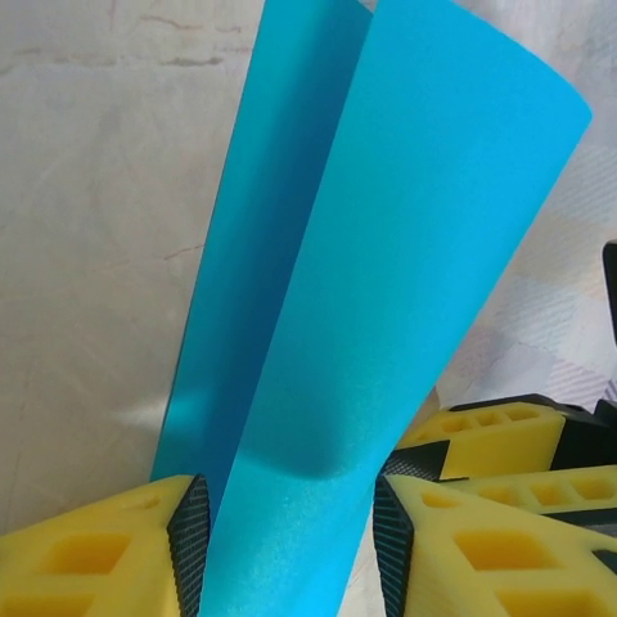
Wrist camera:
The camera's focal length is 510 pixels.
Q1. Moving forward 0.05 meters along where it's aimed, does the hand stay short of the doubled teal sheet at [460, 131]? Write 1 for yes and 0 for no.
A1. 0

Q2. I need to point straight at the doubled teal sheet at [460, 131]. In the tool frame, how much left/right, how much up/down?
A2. Right: 0.032 meters and up: 0.061 meters

